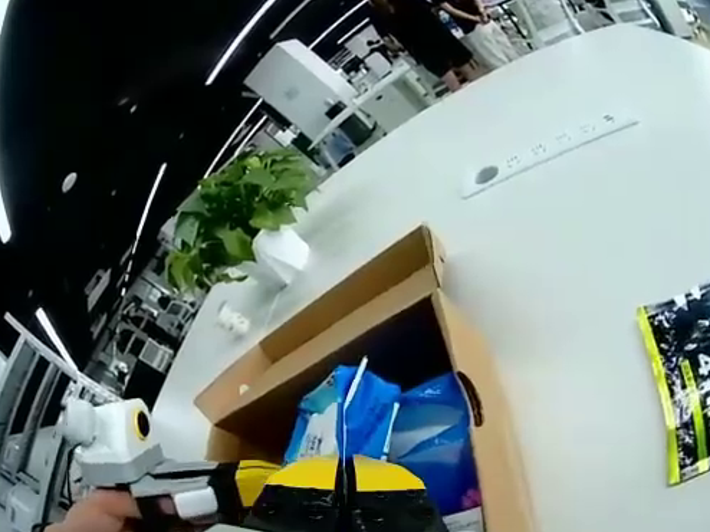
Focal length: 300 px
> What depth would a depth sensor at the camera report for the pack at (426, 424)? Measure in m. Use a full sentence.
Relative to the camera, the pack at (426, 424) sits at a depth of 0.151 metres.
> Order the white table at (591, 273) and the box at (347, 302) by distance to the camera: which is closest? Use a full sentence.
Of the white table at (591, 273) and the box at (347, 302), the one in front from the camera's view is the white table.
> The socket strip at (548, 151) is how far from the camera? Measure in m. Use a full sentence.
The socket strip at (548, 151) lies at roughly 0.322 metres from the camera.
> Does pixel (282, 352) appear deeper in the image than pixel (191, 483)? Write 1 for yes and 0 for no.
1
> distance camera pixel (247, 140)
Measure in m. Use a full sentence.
Relative to the camera, pixel (247, 140) sits at a depth of 5.584 metres.
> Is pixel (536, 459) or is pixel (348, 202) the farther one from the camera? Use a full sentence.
Ranking pixel (536, 459) and pixel (348, 202) by depth, the farther comes out as pixel (348, 202).
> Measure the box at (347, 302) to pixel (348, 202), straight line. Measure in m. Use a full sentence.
The vector from the box at (347, 302) to pixel (348, 202) has a length of 0.430 metres.
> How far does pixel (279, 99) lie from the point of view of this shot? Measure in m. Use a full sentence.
Seen from the camera, pixel (279, 99) lies at a depth of 4.793 metres.
